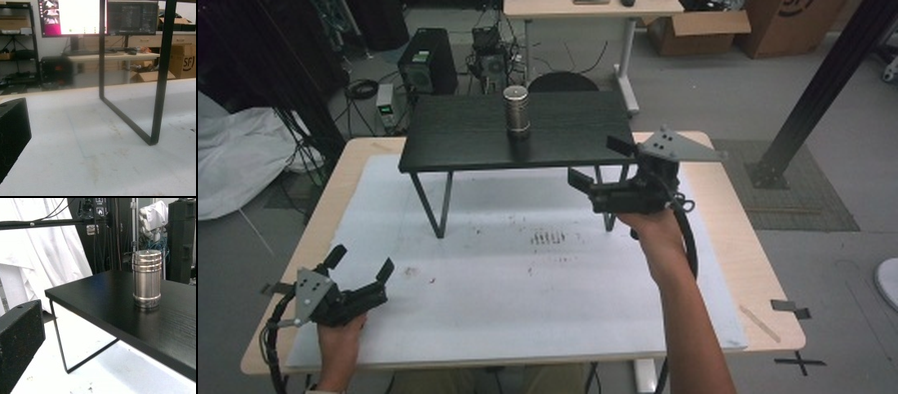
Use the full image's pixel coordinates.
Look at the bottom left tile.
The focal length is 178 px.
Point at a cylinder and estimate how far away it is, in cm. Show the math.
Location: (147, 279)
Edge pixels: (147, 249), (147, 308)
Span in the image = 308 - 249 = 59 px
True span ~ 8.5 cm
Distance = focal length * true span / span in the image = 178 * 8.5 / 59 = 25.6 cm
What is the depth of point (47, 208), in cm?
170.3
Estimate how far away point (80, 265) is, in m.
2.006
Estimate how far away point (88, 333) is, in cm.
59.3
